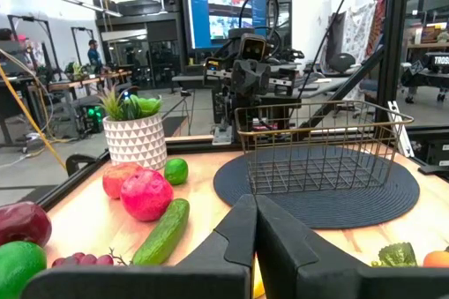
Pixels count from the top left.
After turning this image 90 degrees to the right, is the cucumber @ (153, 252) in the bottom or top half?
top

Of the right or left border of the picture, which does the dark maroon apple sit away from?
right

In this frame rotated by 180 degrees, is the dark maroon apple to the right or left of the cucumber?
right

